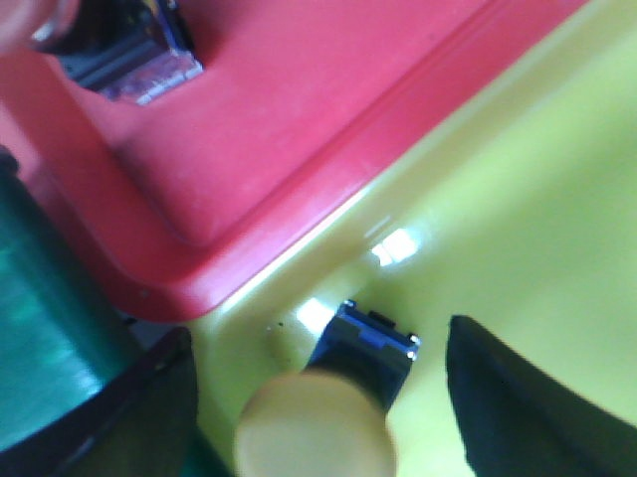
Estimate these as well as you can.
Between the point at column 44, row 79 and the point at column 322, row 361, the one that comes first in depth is the point at column 322, row 361.
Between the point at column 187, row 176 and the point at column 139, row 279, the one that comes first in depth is the point at column 139, row 279.
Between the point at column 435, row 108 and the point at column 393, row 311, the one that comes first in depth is the point at column 435, row 108.
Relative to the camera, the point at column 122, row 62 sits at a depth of 152 mm.
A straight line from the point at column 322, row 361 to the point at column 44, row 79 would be 143 mm long.
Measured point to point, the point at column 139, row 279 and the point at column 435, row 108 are 101 mm apart.
